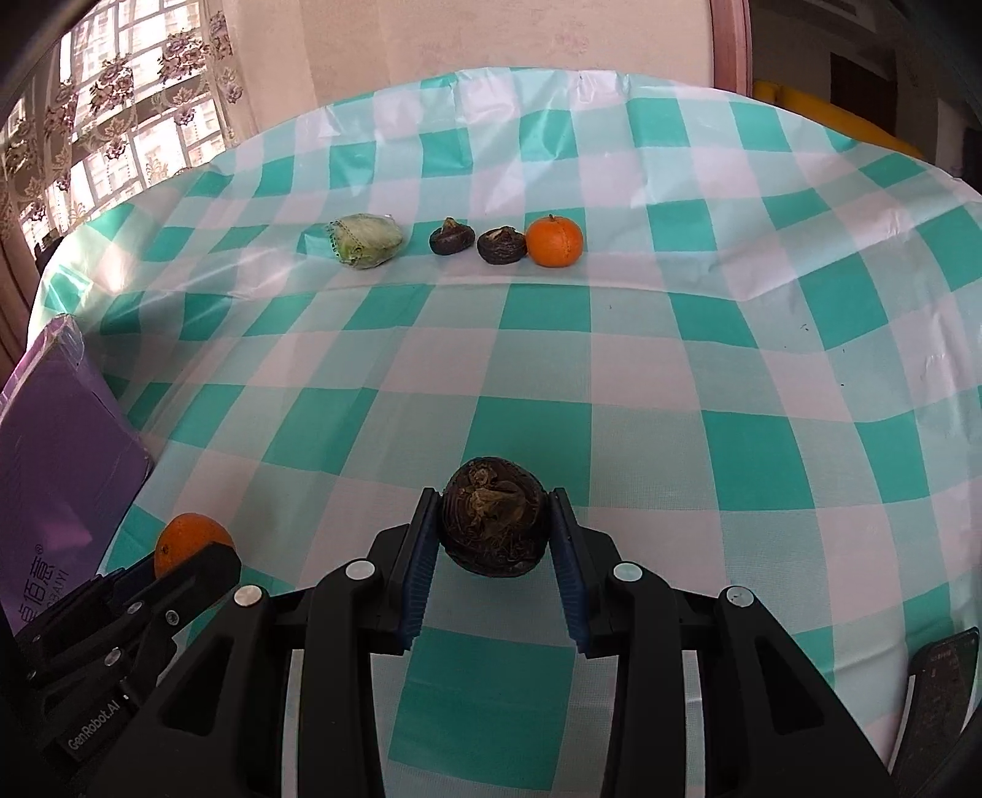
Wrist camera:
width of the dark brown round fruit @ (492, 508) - 3.2 centimetres
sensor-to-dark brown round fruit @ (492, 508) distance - 10.6 centimetres
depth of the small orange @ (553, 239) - 25.5 centimetres
